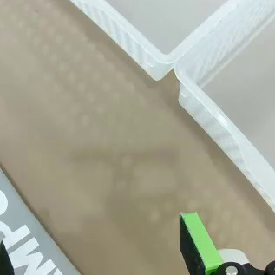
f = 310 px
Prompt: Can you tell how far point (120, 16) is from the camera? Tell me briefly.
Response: Depth: 185 mm.

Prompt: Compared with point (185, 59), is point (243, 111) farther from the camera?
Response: Yep

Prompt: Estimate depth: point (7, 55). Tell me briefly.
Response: Approximately 254 mm.

